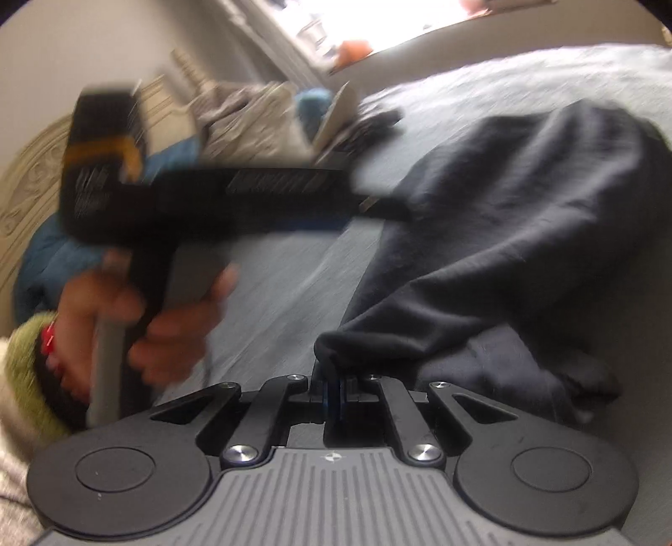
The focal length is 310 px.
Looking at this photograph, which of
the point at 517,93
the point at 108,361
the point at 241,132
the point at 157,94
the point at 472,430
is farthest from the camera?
the point at 157,94

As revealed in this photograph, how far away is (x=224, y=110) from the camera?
579mm

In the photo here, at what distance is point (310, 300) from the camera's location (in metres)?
0.329

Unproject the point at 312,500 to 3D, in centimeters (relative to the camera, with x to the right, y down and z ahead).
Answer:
(-0.4, 3.7, 4.6)

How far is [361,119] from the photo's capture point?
1.758 feet

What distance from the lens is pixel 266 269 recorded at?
0.439 metres

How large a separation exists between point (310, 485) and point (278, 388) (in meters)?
0.041

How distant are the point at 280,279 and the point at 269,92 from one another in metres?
0.463

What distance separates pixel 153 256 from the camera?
0.438 ft

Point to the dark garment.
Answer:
(524, 219)

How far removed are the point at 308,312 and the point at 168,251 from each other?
194mm

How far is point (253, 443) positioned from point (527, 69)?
2.617 feet

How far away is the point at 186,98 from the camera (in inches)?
49.55

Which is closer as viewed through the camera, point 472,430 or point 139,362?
point 472,430

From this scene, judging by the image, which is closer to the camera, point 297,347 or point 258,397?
point 258,397

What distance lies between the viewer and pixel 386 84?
1400 mm

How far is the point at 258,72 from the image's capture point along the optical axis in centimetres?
138.8

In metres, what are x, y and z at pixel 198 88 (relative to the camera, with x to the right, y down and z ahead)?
(-0.696, -1.026, 1.250)
